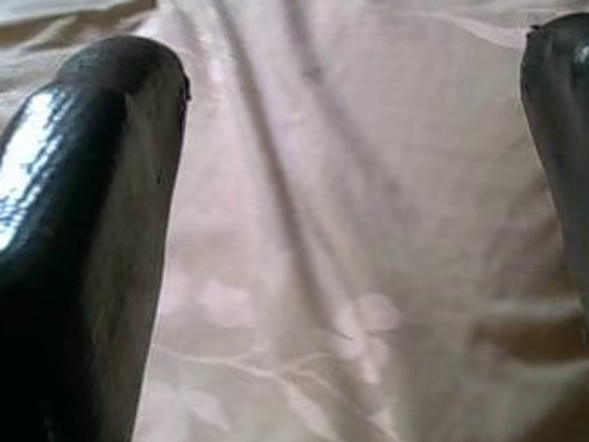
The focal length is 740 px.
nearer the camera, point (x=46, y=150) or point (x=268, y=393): point (x=46, y=150)
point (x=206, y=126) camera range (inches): 16.2
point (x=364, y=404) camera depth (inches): 10.1
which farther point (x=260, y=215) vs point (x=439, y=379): point (x=260, y=215)
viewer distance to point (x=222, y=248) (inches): 13.1
